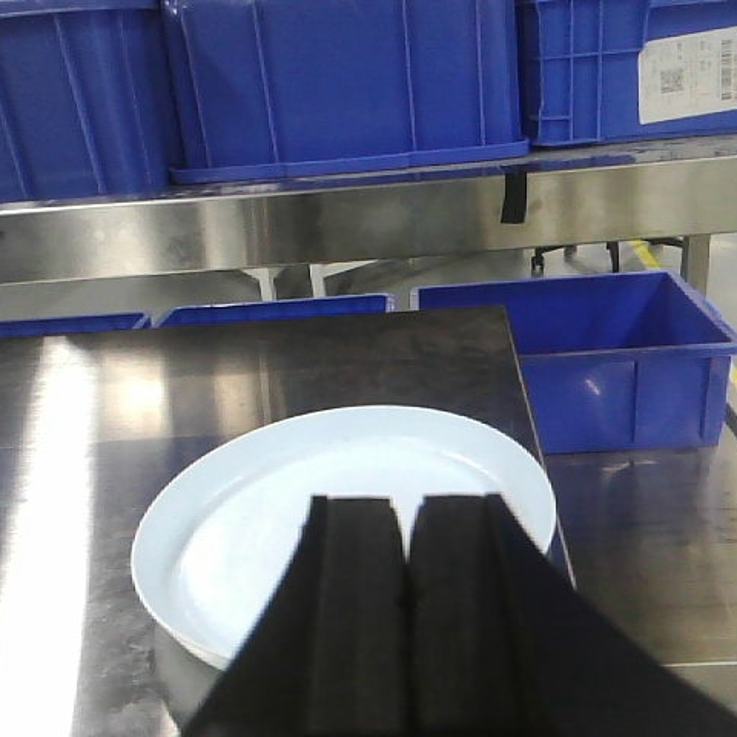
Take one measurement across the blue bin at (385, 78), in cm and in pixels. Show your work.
Actual size ≈ 32.7 cm
Edge pixels: (175, 91), (516, 71)
Size in the image = √((516 − 175)² + (91 − 71)²) = 342 px
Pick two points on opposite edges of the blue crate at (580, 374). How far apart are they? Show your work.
Actual size ≈ 28.4 cm
Edge pixels: (575, 276), (584, 450)
Size in the image = √((584 − 575)² + (450 − 276)²) = 174 px
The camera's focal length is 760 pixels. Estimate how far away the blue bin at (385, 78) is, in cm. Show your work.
Depth = focal length × actual size ÷ size in the image = 760 × 32.7 ÷ 342 = 72.7 cm
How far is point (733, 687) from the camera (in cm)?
76.1
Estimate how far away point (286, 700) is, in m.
0.074
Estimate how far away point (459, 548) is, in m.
0.100
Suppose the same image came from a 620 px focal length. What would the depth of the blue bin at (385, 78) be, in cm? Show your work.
Depth = focal length × actual size ÷ size in the image = 620 × 32.7 ÷ 342 = 59.3 cm
